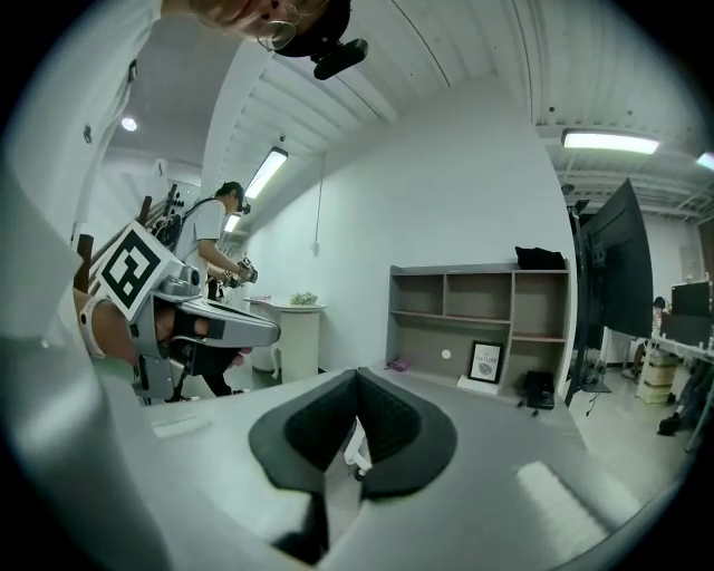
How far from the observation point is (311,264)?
174.0 centimetres

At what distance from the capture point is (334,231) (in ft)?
4.979

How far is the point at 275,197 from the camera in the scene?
8.963 ft

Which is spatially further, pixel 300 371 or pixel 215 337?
pixel 300 371

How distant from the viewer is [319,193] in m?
1.729

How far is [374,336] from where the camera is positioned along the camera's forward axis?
1170mm

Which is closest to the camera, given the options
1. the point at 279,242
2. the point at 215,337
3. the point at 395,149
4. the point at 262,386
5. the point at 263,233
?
the point at 215,337

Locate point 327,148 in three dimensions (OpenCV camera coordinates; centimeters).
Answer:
(-37.2, -172.5, 172.5)

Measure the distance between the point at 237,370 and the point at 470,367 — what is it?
203.0 centimetres

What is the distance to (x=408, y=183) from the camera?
1018 mm

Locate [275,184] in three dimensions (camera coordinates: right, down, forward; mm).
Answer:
(-1373, -1723, 2387)

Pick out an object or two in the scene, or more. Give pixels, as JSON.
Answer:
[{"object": "chair", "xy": [358, 448]}]

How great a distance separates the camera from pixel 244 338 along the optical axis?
13.7 centimetres

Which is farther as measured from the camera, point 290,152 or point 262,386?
point 290,152

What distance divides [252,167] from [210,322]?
2.861 metres

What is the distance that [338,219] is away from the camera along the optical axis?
1.486 metres

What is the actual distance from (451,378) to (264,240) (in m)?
3.382

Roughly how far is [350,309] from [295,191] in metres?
1.992
